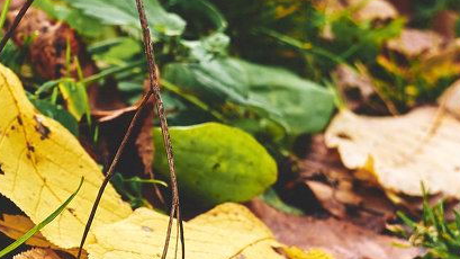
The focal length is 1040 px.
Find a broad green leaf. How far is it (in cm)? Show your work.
Pixel: (259, 92)
Edges: (171, 65), (332, 114)
Span in the image = √((332 - 171)² + (114 - 65)²) = 168 px
Actual span ≈ 6.3 cm
Distance from the camera = focal length · actual span / span in the image = 1040 · 6.3 / 168 = 39.0 cm
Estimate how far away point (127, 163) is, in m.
0.359
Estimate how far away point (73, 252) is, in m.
0.300
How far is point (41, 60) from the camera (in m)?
0.375
